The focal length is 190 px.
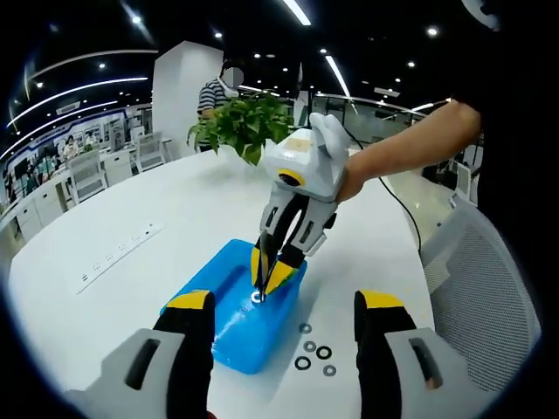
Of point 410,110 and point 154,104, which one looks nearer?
point 154,104

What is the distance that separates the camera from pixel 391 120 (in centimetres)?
460.4

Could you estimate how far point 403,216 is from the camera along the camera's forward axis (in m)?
0.48

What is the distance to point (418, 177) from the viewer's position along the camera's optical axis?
413.7cm

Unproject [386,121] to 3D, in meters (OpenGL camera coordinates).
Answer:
(3.272, 2.820, -4.690)

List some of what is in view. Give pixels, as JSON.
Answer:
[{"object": "small ring", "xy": [257, 298]}]

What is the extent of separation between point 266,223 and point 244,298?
0.11 m

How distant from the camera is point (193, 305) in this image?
0.08 m

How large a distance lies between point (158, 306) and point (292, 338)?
0.639 ft

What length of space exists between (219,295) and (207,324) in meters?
0.18

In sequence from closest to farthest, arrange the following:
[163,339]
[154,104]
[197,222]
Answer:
[163,339]
[197,222]
[154,104]

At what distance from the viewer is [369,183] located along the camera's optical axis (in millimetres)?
734

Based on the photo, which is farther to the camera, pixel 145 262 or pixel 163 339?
pixel 145 262

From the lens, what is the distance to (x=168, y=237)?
34.1cm

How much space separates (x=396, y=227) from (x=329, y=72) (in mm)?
5206

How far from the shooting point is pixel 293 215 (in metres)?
0.23

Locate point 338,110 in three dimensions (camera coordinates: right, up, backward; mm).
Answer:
(1761, 3202, -5084)

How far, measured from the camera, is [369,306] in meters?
0.08
